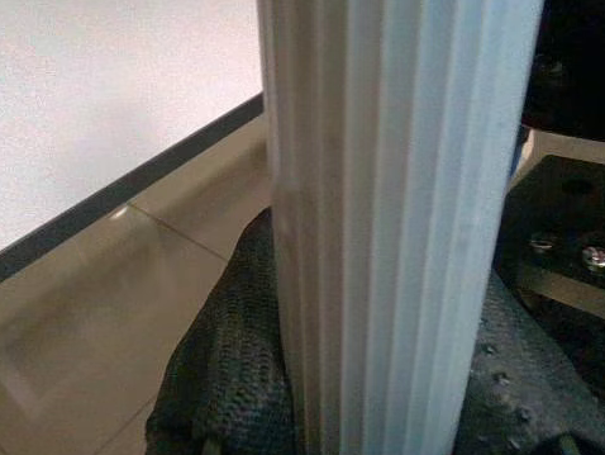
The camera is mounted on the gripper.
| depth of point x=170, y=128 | 0.33 m |
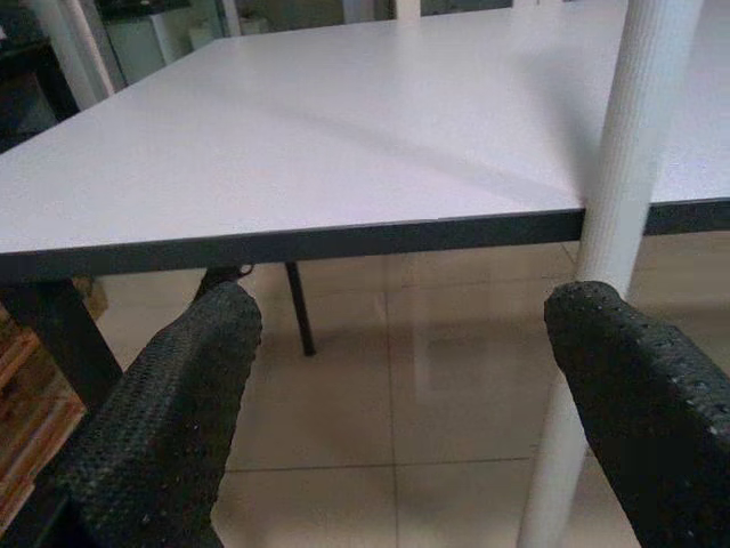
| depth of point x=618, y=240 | 0.21 m |
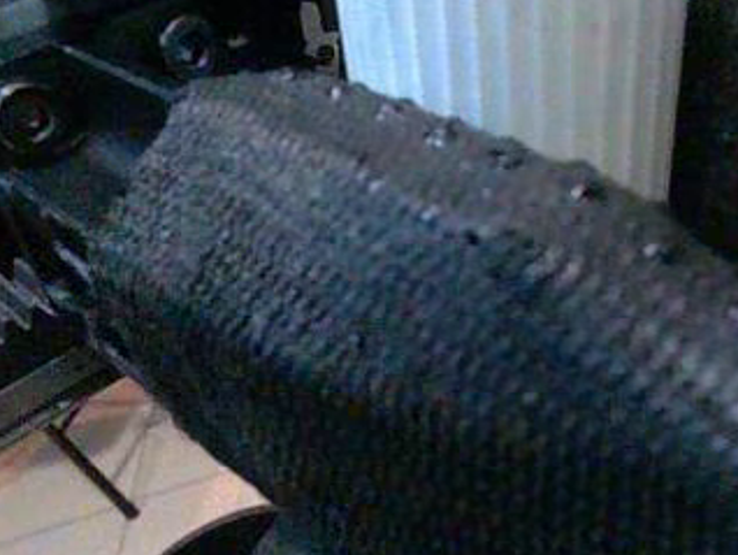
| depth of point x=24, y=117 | 0.08 m |
